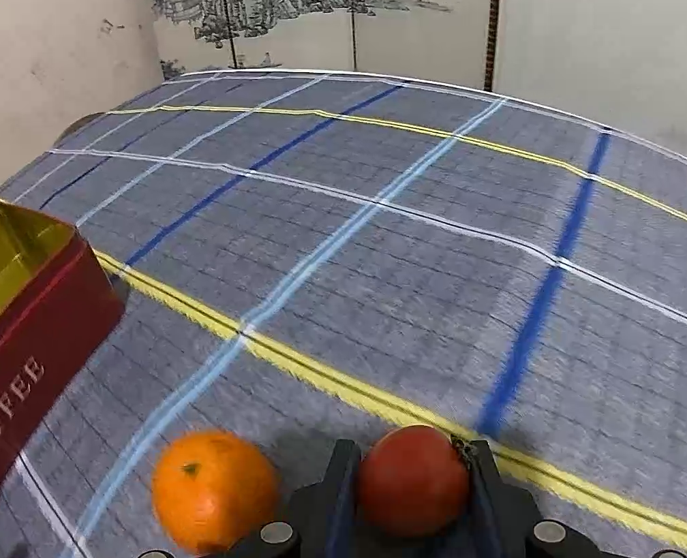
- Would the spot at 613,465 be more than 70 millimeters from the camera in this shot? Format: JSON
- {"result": true}
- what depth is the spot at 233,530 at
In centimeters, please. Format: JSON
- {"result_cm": 9}
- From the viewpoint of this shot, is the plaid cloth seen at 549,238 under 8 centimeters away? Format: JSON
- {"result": false}
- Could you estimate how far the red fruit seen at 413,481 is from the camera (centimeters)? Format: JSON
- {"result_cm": 9}
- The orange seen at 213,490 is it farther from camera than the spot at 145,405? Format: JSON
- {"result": false}
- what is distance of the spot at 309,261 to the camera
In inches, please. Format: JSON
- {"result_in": 8}
